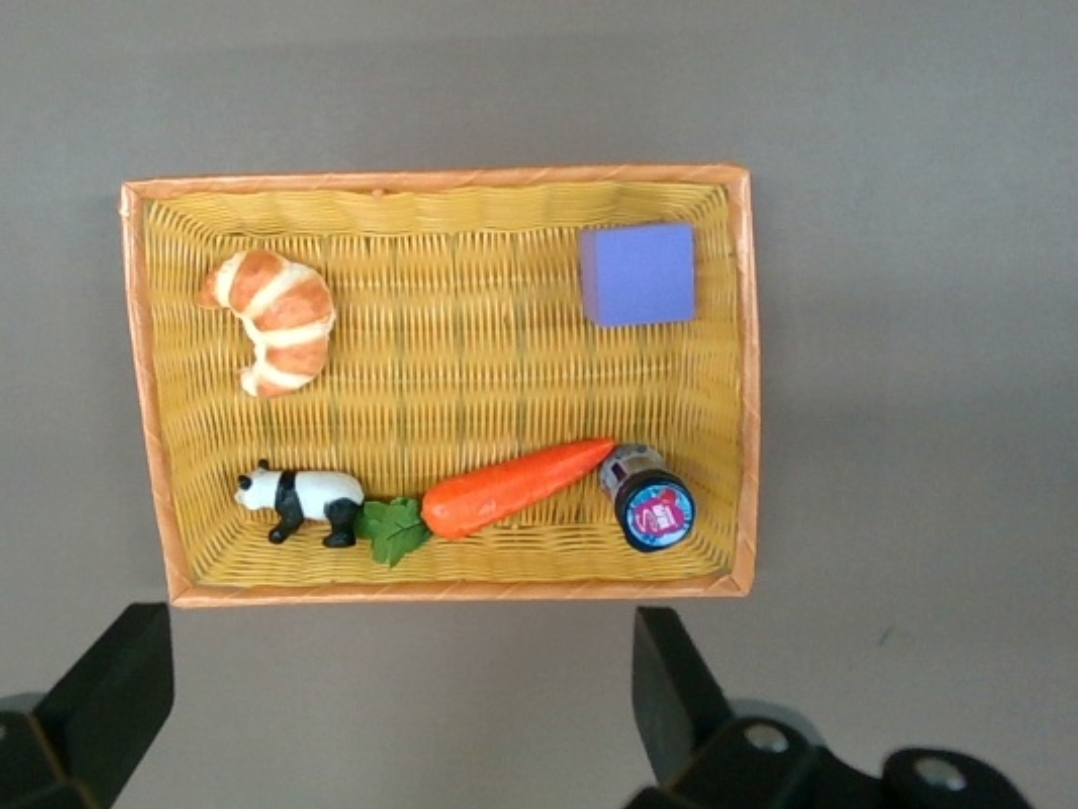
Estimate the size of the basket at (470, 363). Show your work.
True size ≈ 39.5 cm
Edges: (140, 393), (757, 379)
Size in the image = √((757 − 140)² + (393 − 379)²) = 617 px
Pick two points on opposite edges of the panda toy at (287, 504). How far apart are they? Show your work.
True size ≈ 8.6 cm
Edges: (235, 495), (354, 516)
Size in the image = √((354 − 235)² + (516 − 495)²) = 121 px
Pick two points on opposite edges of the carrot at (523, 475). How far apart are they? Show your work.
True size ≈ 13.6 cm
Edges: (424, 523), (599, 439)
Size in the image = √((599 − 424)² + (523 − 439)²) = 194 px
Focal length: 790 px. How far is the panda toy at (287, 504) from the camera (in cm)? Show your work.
Distance from the camera = focal length × true size ÷ size in the image = 790 × 8.6 ÷ 121 = 56.1 cm
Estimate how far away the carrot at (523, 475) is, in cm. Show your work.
Distance from the camera = focal length × true size ÷ size in the image = 790 × 13.6 ÷ 194 = 55.4 cm
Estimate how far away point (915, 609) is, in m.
0.59
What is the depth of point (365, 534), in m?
0.55
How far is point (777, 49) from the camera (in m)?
0.54
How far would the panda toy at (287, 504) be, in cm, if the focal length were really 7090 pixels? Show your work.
Distance from the camera = focal length × true size ÷ size in the image = 7090 × 8.6 ÷ 121 = 503.9 cm
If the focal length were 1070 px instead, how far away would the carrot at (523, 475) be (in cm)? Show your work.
Distance from the camera = focal length × true size ÷ size in the image = 1070 × 13.6 ÷ 194 = 75.0 cm
